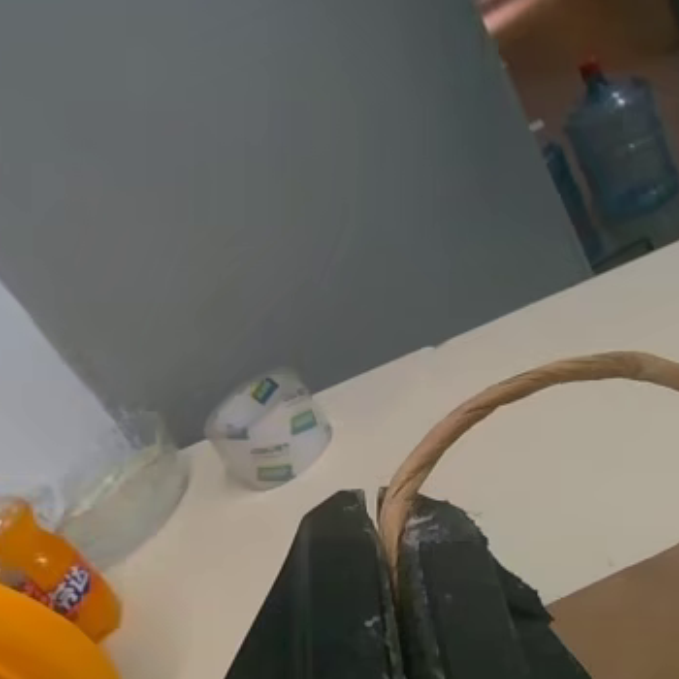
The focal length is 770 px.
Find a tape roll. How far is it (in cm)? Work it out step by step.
Position in the image: (266, 431)
Endpoints: (224, 461), (314, 401)
Apparent size = sqrt((314 - 224)**2 + (461 - 401)**2) = 108 px
True size ~ 8.7 cm
Distance from the camera = focal length * true size / apparent size = 770 * 8.7 / 108 = 62.0 cm
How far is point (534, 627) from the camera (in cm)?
6.9
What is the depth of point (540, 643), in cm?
6.8
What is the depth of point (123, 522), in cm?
65.3
